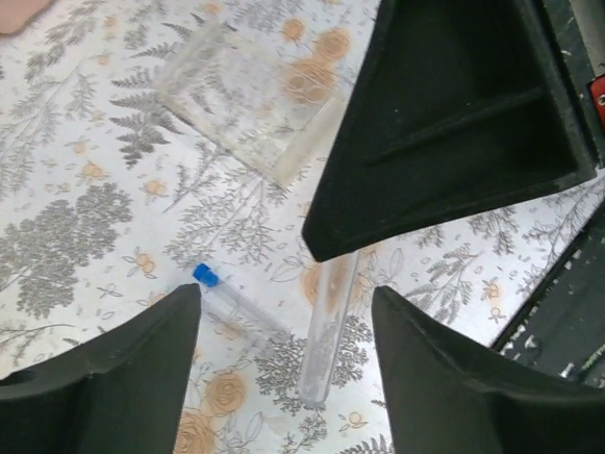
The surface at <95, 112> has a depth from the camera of 39 cm.
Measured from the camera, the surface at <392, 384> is 12 cm away.
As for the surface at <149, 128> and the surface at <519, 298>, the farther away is the surface at <149, 128>.
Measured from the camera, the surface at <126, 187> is 36 cm away.
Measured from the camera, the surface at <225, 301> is 33 cm away.
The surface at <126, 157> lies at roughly 37 cm from the camera.
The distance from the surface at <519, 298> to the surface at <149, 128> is 32 cm.
